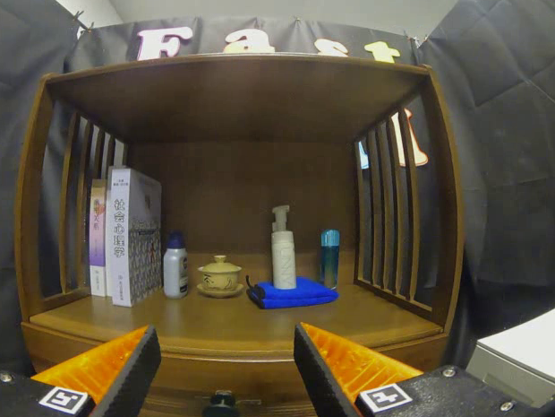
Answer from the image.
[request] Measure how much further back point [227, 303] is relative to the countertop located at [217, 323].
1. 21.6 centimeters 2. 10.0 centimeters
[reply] 2.
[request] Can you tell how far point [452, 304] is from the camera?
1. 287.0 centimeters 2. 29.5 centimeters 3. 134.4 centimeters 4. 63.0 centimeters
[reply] 2.
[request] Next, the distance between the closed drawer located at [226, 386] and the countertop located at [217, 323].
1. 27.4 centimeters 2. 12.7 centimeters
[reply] 2.
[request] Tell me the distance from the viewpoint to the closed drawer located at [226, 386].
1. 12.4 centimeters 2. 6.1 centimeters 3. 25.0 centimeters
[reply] 3.
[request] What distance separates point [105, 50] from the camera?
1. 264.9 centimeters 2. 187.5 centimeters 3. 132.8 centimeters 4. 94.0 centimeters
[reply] 4.
